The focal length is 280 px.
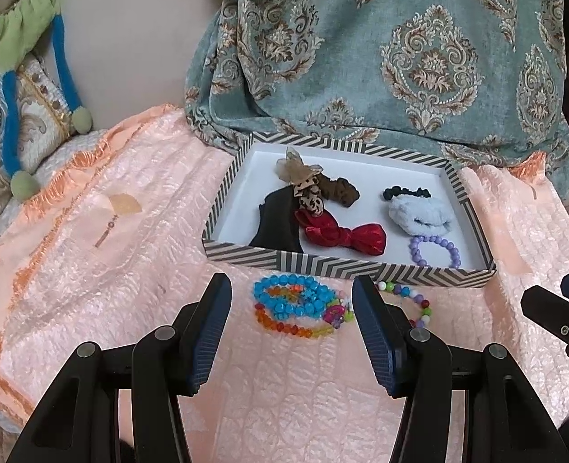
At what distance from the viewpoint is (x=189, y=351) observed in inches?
2.83

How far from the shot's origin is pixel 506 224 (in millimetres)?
347

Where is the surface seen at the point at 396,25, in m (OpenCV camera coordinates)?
(0.205, -0.374, 0.378)

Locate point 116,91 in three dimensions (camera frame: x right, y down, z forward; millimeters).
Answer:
(-426, -343, 541)

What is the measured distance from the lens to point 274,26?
409mm

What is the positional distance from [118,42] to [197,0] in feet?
0.727

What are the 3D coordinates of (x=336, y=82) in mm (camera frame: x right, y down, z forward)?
(94, -272, 451)

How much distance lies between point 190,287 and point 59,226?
0.248 metres

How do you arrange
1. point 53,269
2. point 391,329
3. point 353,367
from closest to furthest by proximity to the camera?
1. point 391,329
2. point 353,367
3. point 53,269

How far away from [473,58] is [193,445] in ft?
2.277

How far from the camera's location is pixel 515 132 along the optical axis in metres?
0.417

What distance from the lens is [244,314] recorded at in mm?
253

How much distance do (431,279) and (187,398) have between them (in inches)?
10.28

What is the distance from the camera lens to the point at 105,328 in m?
0.212

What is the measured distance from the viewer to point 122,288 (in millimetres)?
235

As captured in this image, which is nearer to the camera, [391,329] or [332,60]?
[391,329]

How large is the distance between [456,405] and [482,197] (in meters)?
0.310

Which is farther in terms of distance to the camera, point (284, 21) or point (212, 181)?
point (284, 21)

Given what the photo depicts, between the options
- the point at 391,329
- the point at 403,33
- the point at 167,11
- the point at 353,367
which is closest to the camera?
the point at 391,329

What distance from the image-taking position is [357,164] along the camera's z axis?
42.0 centimetres

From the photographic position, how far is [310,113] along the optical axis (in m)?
0.478

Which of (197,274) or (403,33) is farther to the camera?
(403,33)

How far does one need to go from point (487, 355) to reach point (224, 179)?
322 millimetres
